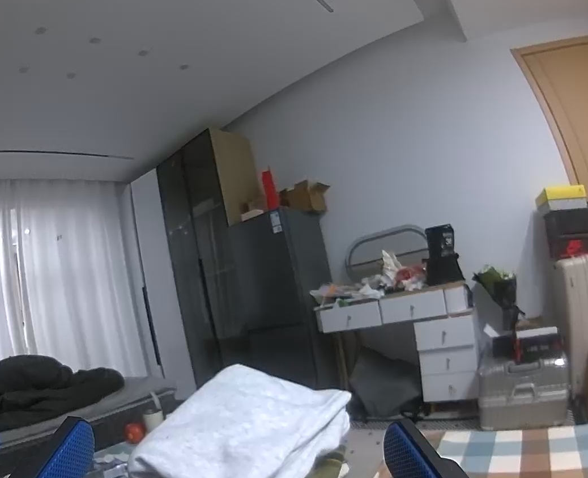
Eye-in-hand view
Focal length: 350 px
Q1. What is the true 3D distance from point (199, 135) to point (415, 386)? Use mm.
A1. 2232 millimetres

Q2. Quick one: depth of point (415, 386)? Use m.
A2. 1.688 metres

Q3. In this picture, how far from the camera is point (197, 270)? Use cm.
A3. 250.4 centimetres

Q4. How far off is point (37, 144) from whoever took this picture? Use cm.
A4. 195.0 centimetres

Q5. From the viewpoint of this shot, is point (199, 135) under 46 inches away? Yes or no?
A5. no

